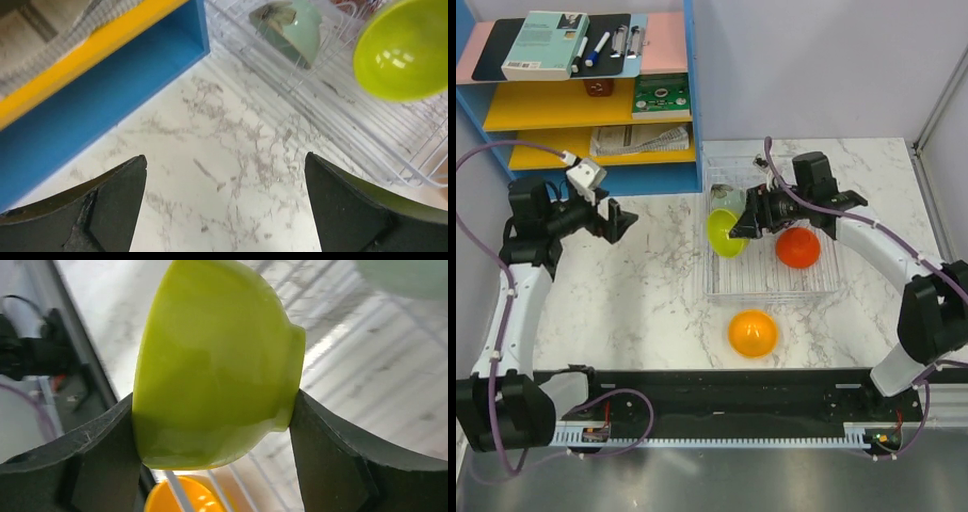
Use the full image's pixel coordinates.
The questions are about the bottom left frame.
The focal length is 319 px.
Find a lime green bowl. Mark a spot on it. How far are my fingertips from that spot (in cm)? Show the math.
Where the fingertips would meet: at (218, 397), depth ≈ 14.9 cm
Lime green bowl: at (212, 361), depth ≈ 11.1 cm
Forward = object depth - fingertip depth = 11.1 - 14.9 = -3.8 cm
Right of the fingertips ≈ -0.2 cm
Down from the fingertips ≈ -1.8 cm
Total distance = sqrt(forward^2 + right^2 + down^2) = sqrt((-3.8)^2 + (-0.2)^2 + (-1.8)^2) = 4.2 cm
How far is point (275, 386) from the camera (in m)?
0.123
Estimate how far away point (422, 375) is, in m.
0.258
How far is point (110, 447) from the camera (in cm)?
9.5
